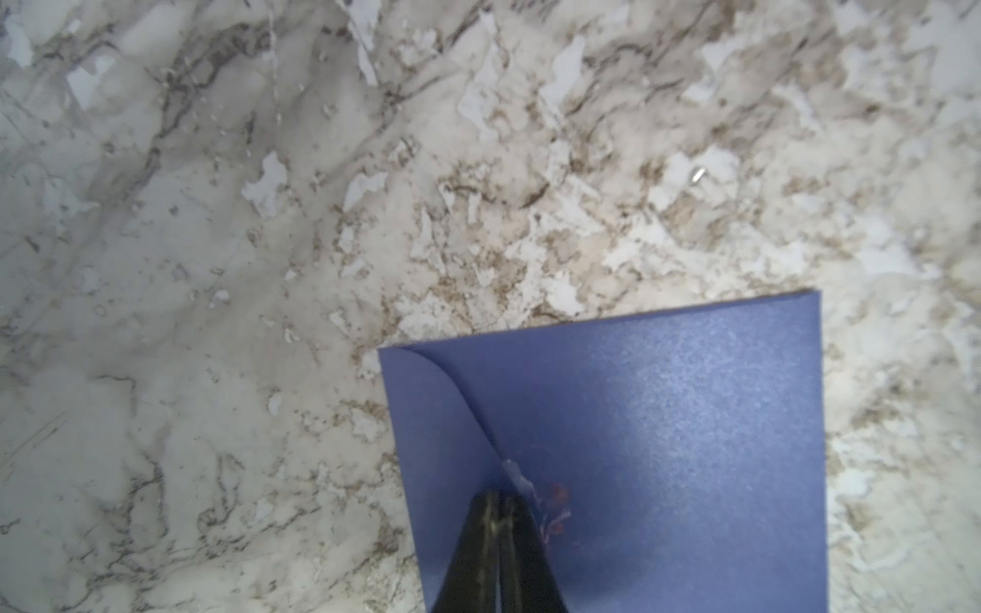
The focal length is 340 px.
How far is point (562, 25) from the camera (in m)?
0.077
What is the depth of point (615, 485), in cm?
8.7
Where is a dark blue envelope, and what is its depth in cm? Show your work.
Pixel: (636, 424)
Edge pixels: (400, 465), (825, 451)
Span in the image = √((825 − 400)² + (465 − 451)²) = 425 px
Actual span ≈ 10.6 cm
Depth = focal length × actual span ÷ span in the image = 340 × 10.6 ÷ 425 = 8.5 cm
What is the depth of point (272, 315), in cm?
9.6
